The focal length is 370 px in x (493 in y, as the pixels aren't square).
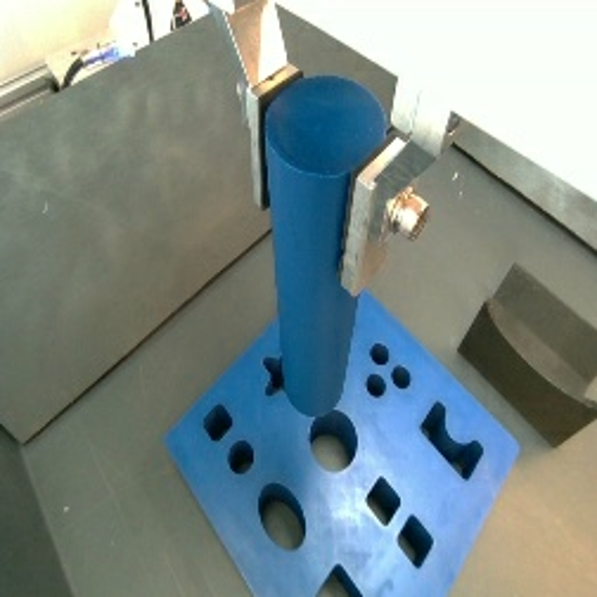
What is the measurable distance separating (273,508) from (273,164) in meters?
0.296

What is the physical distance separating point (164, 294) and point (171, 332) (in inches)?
1.37

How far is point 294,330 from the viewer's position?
174 mm

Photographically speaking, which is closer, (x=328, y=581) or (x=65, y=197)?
(x=328, y=581)

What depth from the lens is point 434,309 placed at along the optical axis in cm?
46.4

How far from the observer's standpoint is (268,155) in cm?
12.5

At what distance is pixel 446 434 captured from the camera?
346mm

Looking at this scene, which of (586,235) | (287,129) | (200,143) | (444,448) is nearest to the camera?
(287,129)

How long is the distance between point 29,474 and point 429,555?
381mm

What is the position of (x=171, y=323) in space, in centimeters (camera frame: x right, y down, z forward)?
(-15.3, 2.2, 44.5)

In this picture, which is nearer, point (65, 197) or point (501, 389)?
point (65, 197)

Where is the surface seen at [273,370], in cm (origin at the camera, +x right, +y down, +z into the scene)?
(-2.6, 5.6, 38.7)

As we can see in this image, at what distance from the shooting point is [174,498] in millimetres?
357

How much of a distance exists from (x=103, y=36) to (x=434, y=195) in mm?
709

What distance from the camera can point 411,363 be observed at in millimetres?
371

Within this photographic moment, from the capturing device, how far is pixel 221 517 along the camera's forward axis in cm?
30.4

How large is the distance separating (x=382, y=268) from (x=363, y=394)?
173 mm

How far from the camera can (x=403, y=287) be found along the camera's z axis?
0.477m

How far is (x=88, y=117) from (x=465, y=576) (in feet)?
1.644

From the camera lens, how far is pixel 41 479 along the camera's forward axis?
361 millimetres

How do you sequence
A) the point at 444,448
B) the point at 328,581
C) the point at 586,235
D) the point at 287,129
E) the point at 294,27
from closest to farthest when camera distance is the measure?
the point at 287,129 → the point at 328,581 → the point at 444,448 → the point at 586,235 → the point at 294,27

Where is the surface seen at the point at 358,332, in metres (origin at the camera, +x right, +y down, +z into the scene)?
(0.062, 0.027, 0.386)

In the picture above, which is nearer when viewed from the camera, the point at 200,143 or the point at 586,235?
the point at 200,143
